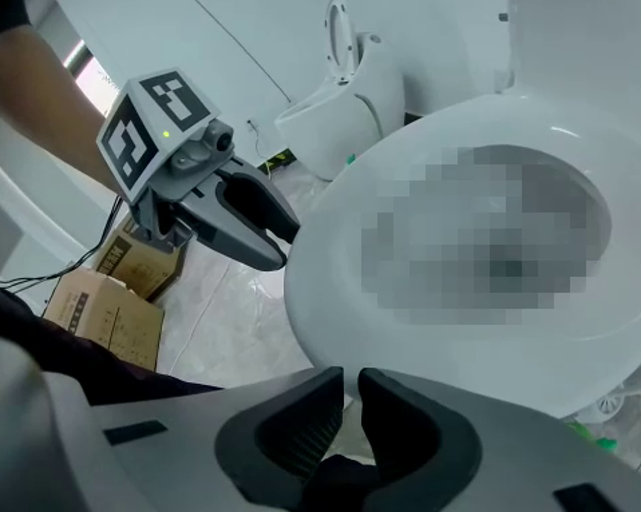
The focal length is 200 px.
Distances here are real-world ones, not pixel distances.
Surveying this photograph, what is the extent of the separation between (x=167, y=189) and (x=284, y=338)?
64.2 cm

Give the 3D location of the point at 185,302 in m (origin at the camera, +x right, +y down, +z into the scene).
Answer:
(-0.854, 0.276, 1.167)

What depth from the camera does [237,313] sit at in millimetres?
878

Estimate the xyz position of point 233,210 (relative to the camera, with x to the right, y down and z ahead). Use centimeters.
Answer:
(-7.7, -4.0, 17.6)

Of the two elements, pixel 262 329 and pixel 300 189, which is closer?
pixel 262 329

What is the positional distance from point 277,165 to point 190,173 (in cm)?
161.2

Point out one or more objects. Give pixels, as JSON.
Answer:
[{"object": "narrow slit", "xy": [352, 388]}, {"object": "seat", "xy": [324, 282]}]

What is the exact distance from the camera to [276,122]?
89.3 cm

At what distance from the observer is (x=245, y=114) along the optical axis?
1.396 m

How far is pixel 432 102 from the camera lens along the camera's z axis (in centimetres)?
83.2

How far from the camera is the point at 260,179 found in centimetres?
22.5

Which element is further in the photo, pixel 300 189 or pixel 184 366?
pixel 300 189

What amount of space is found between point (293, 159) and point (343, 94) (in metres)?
0.918

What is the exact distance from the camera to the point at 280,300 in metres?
0.800

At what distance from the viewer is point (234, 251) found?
0.174 meters

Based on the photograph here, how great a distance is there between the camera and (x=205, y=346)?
86.0cm

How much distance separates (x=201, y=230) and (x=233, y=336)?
790mm

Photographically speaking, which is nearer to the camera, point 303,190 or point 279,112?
point 303,190
